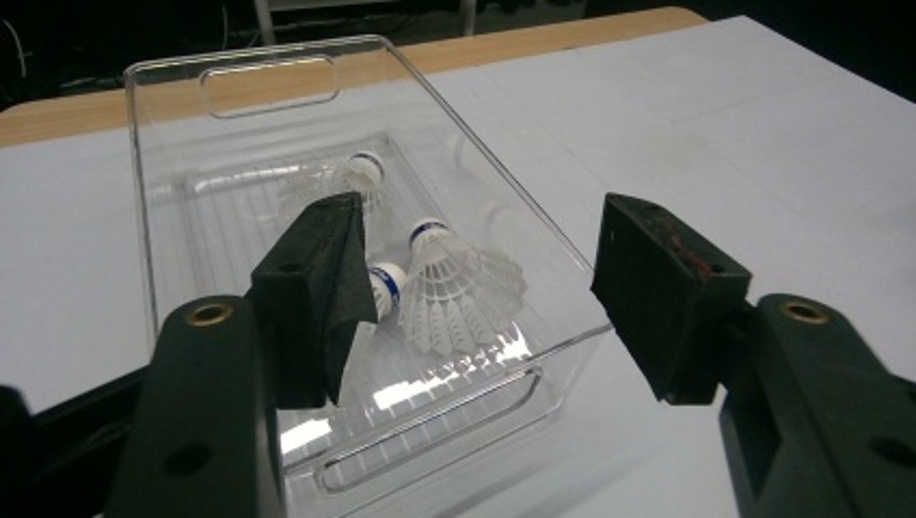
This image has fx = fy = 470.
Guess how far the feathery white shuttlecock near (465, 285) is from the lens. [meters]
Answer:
0.264 meters
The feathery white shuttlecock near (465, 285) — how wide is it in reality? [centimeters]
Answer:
6.2 centimeters
